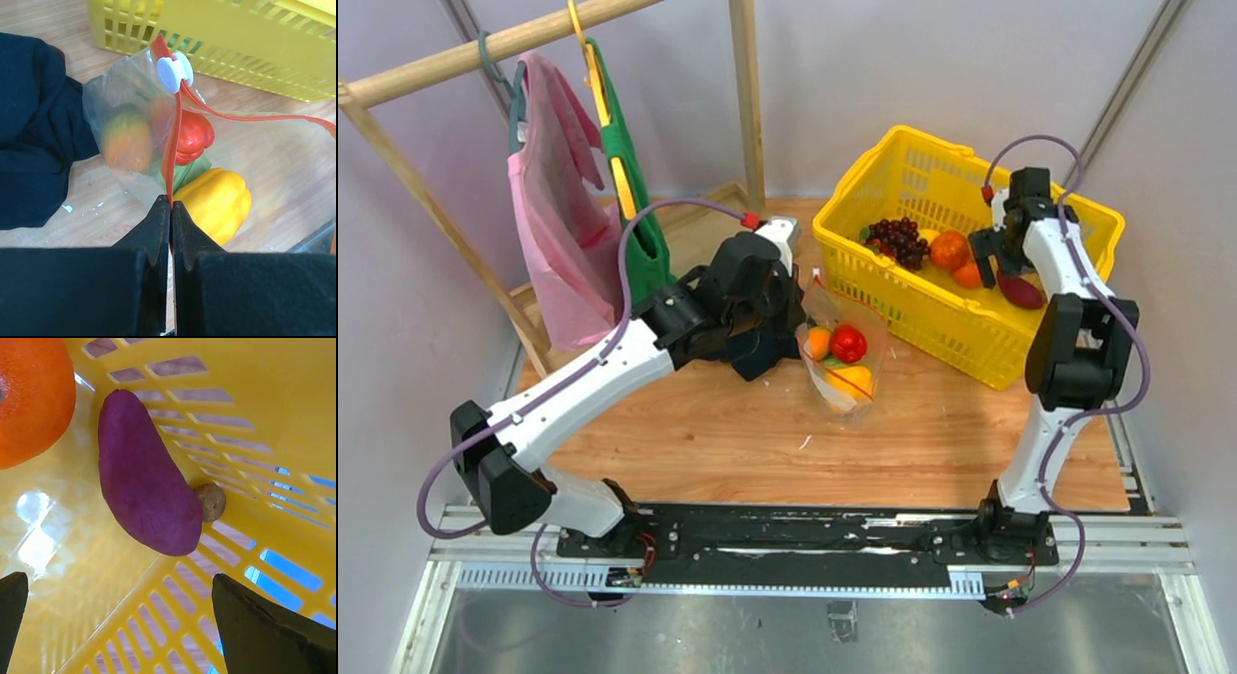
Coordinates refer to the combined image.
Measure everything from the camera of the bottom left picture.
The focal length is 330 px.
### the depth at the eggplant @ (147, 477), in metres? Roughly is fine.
0.18m.

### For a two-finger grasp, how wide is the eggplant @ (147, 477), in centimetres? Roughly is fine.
5cm.

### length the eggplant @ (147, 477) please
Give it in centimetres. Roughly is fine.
10cm.

